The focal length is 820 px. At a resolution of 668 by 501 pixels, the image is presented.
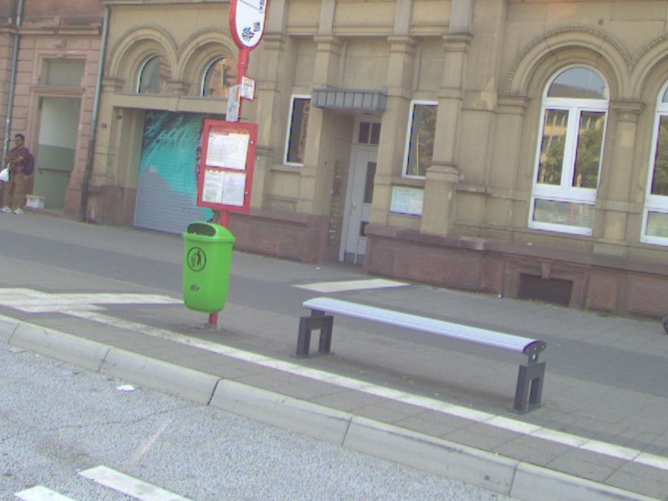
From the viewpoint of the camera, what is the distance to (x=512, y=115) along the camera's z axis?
13246 mm

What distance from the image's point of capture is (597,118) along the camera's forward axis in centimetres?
1562

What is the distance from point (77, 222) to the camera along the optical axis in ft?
59.0

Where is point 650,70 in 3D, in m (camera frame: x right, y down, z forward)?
(4.71, -2.58, 12.20)

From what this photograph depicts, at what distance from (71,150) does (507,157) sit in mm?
11846

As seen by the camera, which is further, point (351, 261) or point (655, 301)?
point (351, 261)

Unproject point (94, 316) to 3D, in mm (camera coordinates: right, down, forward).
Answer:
(-2055, 540, 7135)

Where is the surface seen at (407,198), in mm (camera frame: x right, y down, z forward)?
(1252, -841, 13890)

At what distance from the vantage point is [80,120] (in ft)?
67.7

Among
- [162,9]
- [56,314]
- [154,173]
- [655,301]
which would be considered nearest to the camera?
[56,314]

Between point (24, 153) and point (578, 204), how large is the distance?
40.2 feet

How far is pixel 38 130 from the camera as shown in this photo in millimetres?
19524

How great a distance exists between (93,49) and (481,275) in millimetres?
10447

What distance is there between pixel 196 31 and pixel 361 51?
3.90 metres

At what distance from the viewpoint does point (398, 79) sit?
13.9 m

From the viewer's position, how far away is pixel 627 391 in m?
7.15

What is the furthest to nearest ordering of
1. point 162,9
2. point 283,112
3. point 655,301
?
point 162,9
point 283,112
point 655,301

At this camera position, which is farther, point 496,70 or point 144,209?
point 144,209

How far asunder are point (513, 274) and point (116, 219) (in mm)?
9393

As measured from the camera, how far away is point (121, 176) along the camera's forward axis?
722 inches

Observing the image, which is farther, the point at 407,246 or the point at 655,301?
the point at 407,246

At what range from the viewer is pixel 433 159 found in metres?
13.4

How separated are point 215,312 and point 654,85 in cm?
841
